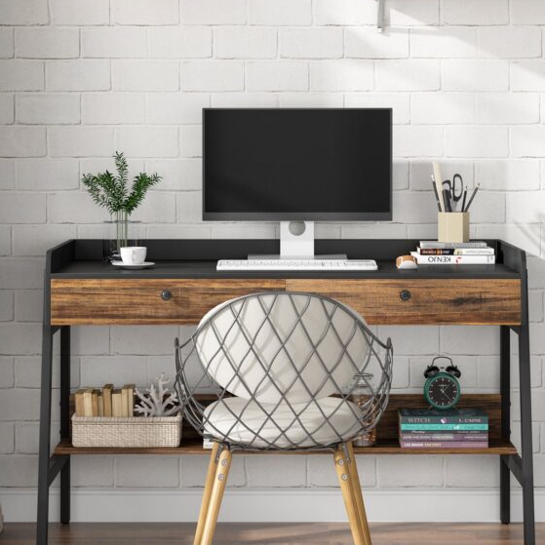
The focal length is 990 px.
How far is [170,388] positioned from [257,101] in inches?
40.1

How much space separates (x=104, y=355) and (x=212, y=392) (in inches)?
15.3

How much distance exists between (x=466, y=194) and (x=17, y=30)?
1.61 metres

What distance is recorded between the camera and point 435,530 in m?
3.29

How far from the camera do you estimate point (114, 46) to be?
3.32 meters

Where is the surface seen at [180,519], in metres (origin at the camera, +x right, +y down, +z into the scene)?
(-0.31, 0.84, 3.39)

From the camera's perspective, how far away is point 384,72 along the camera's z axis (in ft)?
10.9

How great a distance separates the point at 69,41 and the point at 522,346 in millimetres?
1779

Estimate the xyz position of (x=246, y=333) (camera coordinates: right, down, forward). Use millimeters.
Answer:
(-63, 148, 2388)

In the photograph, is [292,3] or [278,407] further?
[292,3]

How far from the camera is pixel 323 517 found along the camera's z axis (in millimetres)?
3392

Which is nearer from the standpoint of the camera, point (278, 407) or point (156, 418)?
point (278, 407)

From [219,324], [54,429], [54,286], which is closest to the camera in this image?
[219,324]

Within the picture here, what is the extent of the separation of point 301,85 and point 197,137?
40 cm

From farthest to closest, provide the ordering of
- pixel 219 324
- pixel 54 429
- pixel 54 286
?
pixel 54 429, pixel 54 286, pixel 219 324

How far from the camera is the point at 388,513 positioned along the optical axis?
11.1 feet

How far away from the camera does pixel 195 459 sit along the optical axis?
3398mm

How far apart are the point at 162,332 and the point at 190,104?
2.56 ft

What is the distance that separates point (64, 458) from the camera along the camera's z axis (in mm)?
3222

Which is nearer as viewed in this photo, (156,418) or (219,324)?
(219,324)

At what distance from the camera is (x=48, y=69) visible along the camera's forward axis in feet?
10.9

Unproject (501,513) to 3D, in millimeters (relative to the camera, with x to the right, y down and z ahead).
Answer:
(778, 818, 3367)

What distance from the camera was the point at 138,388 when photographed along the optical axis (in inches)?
133
